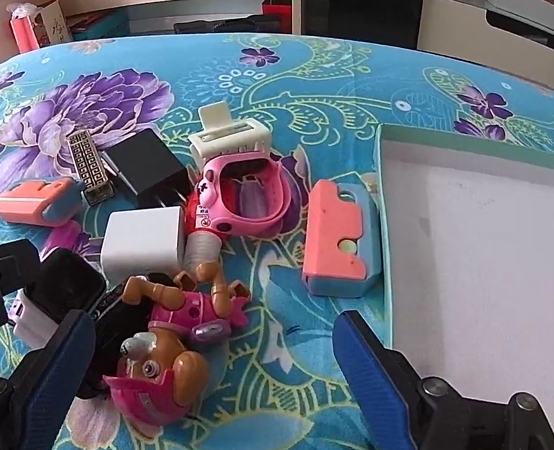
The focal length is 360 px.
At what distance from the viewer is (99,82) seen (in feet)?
1.106

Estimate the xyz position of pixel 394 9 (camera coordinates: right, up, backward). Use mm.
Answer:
(444, 733, -1033)

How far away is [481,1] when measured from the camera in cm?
101.9

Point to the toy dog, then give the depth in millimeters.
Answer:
(164, 361), 127 millimeters

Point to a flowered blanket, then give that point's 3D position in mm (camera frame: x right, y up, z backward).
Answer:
[271, 100], at (-2, 109, -301)

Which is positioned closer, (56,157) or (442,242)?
(442,242)

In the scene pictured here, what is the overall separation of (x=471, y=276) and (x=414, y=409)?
146mm

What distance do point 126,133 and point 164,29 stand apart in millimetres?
1579

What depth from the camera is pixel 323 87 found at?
0.312 meters

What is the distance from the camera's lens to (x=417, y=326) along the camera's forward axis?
172 mm

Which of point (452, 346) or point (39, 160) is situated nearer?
point (452, 346)

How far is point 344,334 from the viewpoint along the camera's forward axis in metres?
0.113

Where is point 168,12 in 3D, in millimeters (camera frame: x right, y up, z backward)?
(-484, 1034, -1442)

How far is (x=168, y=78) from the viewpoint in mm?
331

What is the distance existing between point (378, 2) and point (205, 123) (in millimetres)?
1121

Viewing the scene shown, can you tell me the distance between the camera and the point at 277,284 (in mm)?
191

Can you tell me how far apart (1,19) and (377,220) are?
161.0cm

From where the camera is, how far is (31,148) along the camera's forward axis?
0.264 metres

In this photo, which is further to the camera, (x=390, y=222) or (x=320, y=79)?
(x=320, y=79)
